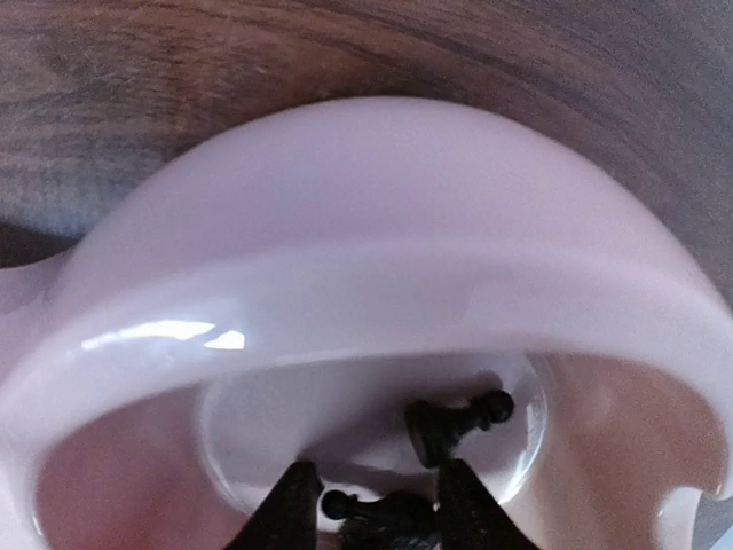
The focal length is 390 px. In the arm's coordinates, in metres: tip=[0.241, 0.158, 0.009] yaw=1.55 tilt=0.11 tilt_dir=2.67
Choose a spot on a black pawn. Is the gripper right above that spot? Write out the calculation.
Black pawn: pixel (436, 429)
Going straight down, the gripper lands at: (379, 480)
Offset right in the image ≈ 0.013 m
Offset up in the image ≈ 0.023 m
Image right, in the arm's axes = (cos(yaw), sin(yaw)) = (cos(1.55), sin(1.55)) = (0.021, 1.000)
Image up, in the arm's axes = (-sin(yaw), cos(yaw)) = (-1.000, 0.021)
Move = offset right · image right + offset up · image up = 0.013 · (0.021, 1.000) + 0.023 · (-1.000, 0.021) = (-0.023, 0.013) m
New position = tip + move = (0.241, 0.158) + (-0.023, 0.013) = (0.218, 0.171) m
Length of the move = √((-0.023)² + 0.013²) = 0.026 m
Lined up (within 0.02 m)? 0.026 ≥ 0.02, so no
